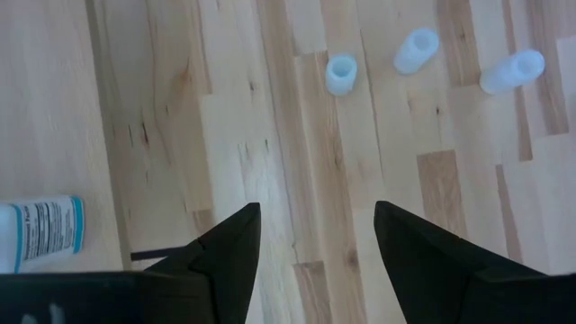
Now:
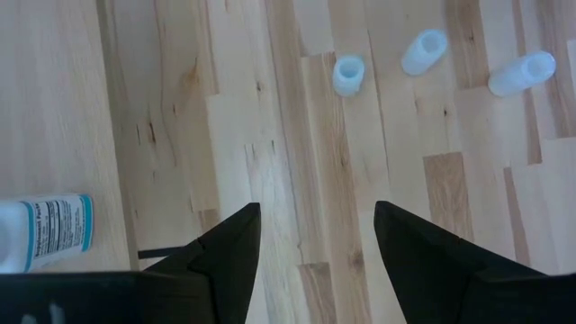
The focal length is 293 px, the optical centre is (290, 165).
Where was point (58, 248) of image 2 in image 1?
[48, 251]
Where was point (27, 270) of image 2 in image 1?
[17, 272]
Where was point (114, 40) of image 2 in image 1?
[105, 40]
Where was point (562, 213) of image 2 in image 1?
[552, 209]
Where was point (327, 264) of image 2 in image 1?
[321, 263]
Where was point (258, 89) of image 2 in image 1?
[251, 89]
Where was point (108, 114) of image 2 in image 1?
[99, 115]
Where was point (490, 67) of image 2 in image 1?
[481, 65]
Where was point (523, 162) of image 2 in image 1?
[514, 159]
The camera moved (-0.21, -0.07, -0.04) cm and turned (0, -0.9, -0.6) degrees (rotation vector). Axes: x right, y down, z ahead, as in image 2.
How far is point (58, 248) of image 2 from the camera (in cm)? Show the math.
Same point in image 1: (48, 251)
Lens distortion: small
With the camera's turn undone = (48, 251) rotated by (0, 0.9, 0.6) degrees = (55, 247)
Parallax in x = 55 - 58 = -3 px, too small to triangulate
Depth ~ 21.3 cm
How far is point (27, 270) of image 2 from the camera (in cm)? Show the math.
Same point in image 1: (17, 272)
Lens distortion: small
With the camera's turn undone = (17, 272) rotated by (0, 0.9, 0.6) degrees = (24, 268)
Parallax in x = 24 - 27 = -3 px, too small to triangulate
Depth ~ 19.3 cm
